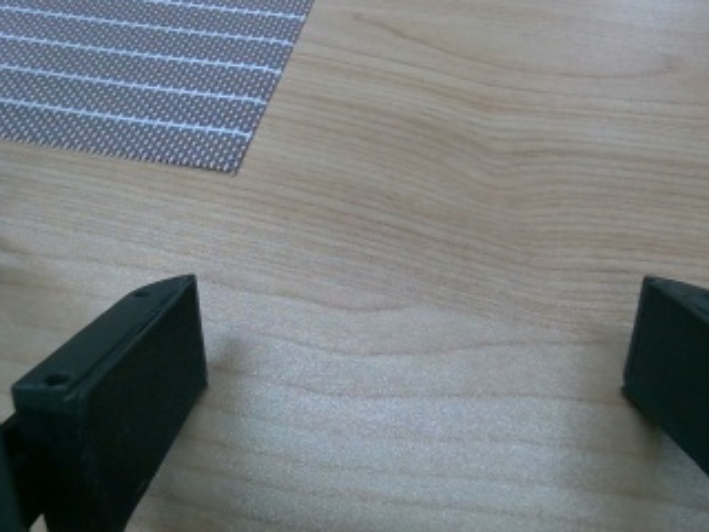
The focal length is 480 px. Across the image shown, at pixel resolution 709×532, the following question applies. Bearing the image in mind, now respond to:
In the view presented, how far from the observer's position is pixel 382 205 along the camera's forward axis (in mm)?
120

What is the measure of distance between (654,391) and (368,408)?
5.2 cm

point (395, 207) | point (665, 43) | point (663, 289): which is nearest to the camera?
point (663, 289)

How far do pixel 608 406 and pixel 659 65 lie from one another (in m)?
0.11

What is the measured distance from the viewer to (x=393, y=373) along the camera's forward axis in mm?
101

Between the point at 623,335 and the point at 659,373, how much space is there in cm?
2.8

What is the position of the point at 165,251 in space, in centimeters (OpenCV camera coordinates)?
(-4.5, -0.3, 11.7)

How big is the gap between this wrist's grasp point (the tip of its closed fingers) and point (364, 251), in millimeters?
14

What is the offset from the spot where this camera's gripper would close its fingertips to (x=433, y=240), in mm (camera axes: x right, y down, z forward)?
(6, -13, 3)

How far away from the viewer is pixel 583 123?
0.13 m

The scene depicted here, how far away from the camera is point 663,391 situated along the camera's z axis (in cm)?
7.6

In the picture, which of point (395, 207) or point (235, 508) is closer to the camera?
point (235, 508)

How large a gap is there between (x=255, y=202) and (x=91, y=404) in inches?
2.83

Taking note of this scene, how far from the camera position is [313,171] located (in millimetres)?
125

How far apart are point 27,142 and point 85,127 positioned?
1.5 centimetres

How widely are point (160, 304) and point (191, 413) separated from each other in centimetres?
3.3

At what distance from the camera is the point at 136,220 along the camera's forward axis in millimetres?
121

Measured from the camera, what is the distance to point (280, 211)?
120 mm

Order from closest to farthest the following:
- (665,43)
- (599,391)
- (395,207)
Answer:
(599,391)
(395,207)
(665,43)

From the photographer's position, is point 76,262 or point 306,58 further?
point 306,58

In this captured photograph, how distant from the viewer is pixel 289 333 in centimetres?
10.6

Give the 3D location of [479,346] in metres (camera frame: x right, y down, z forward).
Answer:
(0.027, 0.017, 0.103)

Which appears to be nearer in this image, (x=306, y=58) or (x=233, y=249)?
(x=233, y=249)

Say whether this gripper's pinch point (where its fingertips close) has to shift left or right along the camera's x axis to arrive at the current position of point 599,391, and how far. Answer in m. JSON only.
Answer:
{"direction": "right", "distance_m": 0.038}

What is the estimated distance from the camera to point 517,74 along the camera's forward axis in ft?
0.46

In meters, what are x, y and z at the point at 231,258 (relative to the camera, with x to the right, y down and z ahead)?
(-0.029, -0.002, 0.115)

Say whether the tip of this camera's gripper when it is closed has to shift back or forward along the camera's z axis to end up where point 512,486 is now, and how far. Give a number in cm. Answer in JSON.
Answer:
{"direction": "back", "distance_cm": 2.1}
